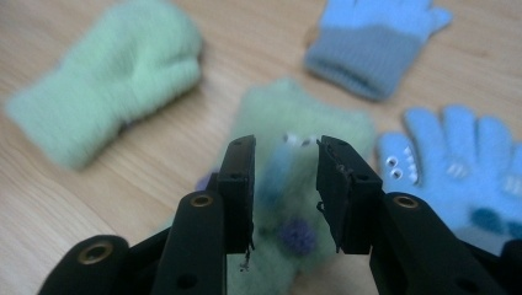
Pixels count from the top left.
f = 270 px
Give three numbers, x, y, z, in cm: the position of the grey cuff relative to the camera, with axes x right, y down, z forward.
6.1, -5.4, 16.3
Taking the camera as the origin, where is the green mitten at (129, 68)? Express it as x, y, z in cm along x right, y down, z forward.
-7.4, -4.5, 15.1
